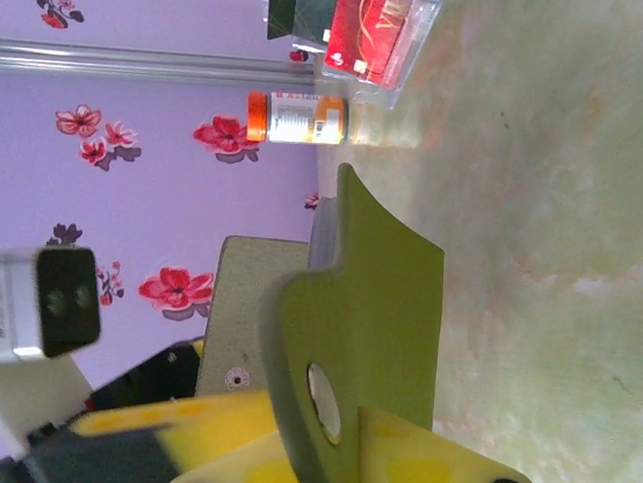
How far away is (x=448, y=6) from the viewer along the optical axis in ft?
0.826

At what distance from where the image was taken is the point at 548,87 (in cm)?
16.7

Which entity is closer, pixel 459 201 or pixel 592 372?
pixel 592 372

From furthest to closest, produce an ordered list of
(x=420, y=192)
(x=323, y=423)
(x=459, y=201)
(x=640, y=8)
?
(x=420, y=192), (x=459, y=201), (x=640, y=8), (x=323, y=423)

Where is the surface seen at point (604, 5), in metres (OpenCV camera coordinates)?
(0.090, -0.075, 0.141)

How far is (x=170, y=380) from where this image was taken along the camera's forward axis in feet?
0.751

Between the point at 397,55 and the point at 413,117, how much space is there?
46mm

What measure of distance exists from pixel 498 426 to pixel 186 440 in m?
0.144

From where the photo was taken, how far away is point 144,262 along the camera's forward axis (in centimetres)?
72.9

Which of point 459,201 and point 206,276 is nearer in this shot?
point 459,201

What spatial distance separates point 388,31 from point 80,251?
0.228 meters

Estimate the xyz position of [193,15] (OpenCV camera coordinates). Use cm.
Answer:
(-19.2, -33.9, 69.4)

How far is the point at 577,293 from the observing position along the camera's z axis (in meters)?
0.150

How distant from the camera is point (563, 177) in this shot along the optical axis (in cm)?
15.8

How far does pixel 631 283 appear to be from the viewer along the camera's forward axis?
0.128 m

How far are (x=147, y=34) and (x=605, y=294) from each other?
2.558 ft

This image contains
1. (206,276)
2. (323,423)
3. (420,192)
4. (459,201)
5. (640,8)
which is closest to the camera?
(323,423)

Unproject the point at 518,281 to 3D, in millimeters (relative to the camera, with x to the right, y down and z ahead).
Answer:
(82, 17, 184)

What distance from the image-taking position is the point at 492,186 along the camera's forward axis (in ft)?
0.673

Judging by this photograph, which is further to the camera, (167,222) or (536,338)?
(167,222)

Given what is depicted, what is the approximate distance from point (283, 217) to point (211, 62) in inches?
11.60

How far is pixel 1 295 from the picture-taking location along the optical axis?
164 millimetres

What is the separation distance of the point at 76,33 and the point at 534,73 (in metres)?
0.772
